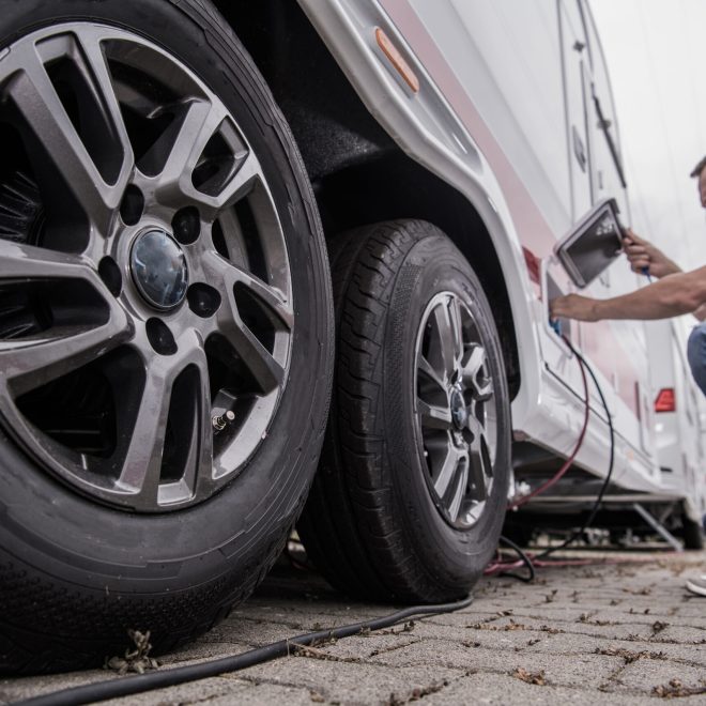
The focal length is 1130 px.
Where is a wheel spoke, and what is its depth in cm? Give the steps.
Location: (60, 136)
Edges: (15, 57), (107, 219)
Apparent size = sqrt((107 - 15)^2 + (219 - 57)^2) = 186 px
True size: about 14.5 cm
Depth = focal length * true size / apparent size = 1130 * 14.5 / 186 = 88.1 cm
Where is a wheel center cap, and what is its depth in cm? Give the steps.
Location: (159, 269)
Edges: (149, 229), (170, 308)
Apparent size = sqrt((170 - 149)^2 + (308 - 229)^2) = 82 px
True size: about 6.8 cm
Depth = focal length * true size / apparent size = 1130 * 6.8 / 82 = 93.7 cm
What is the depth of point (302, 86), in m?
1.127
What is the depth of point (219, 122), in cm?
99.4
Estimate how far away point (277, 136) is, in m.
1.050
